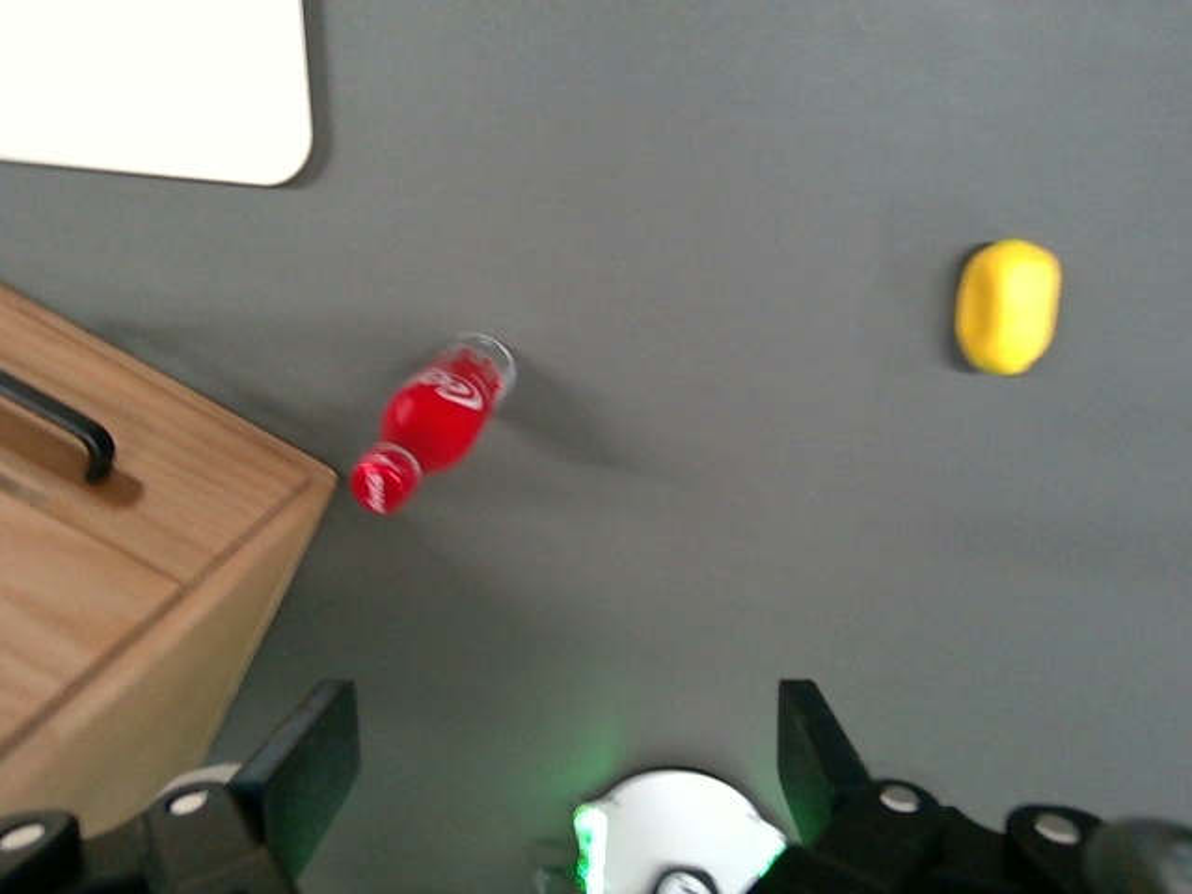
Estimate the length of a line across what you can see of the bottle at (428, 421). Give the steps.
Actual size ≈ 5.1 cm
Edge pixels: (397, 390), (463, 456)
Size in the image = sqrt((463 - 397)^2 + (456 - 390)^2) = 93 px
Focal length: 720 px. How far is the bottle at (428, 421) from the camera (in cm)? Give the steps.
Depth = focal length * actual size / size in the image = 720 * 5.1 / 93 = 39.5 cm
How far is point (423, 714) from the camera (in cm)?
63.5
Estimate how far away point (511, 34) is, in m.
0.42
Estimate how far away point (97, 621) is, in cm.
34.5
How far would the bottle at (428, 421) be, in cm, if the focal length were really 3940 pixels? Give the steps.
Depth = focal length * actual size / size in the image = 3940 * 5.1 / 93 = 216.1 cm
